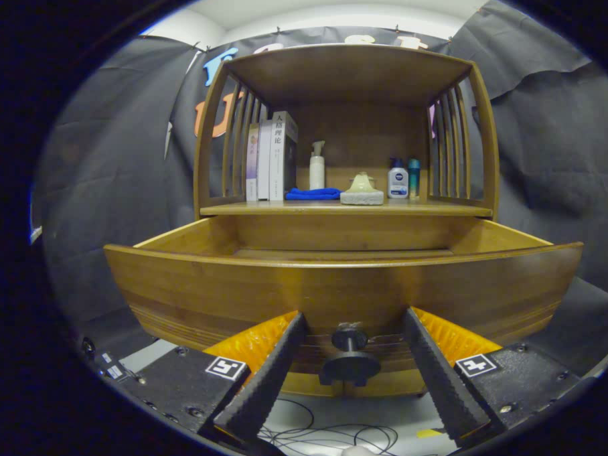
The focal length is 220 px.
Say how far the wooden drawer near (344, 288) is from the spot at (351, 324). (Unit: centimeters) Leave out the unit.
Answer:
3.6
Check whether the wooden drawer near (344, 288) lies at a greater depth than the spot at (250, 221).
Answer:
No.
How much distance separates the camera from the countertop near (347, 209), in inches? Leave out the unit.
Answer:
12.5
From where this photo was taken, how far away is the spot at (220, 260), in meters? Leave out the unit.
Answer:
0.147
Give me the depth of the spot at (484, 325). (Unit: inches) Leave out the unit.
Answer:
4.8
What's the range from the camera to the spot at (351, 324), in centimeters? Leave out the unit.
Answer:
13.9
